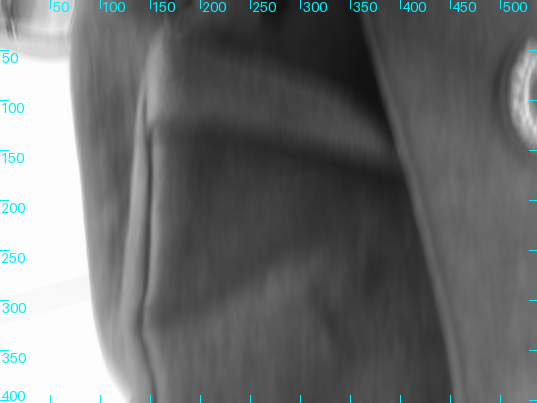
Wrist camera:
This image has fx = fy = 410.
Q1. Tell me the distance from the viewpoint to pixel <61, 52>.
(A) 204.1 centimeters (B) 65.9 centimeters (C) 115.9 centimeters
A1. (B)

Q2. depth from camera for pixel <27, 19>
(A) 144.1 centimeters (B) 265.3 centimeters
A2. (B)

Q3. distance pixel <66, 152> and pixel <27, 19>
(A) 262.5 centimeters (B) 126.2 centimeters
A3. (A)

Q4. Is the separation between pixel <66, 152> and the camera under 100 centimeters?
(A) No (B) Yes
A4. (B)

